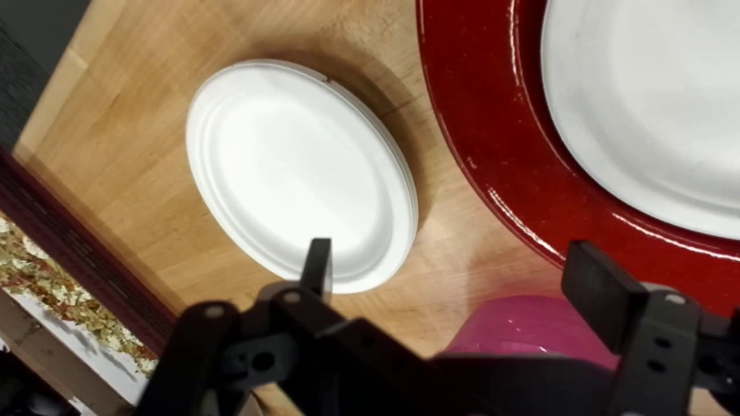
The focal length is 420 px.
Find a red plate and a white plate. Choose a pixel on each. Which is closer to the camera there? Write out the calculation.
Red plate: pixel (478, 33), depth ≈ 15.6 cm
White plate: pixel (302, 174), depth ≈ 25.1 cm
Compare the depths: 15.6 < 25.1
Closer to the camera: red plate
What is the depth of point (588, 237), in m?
0.18
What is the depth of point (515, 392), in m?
0.08
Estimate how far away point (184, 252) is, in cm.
37.9
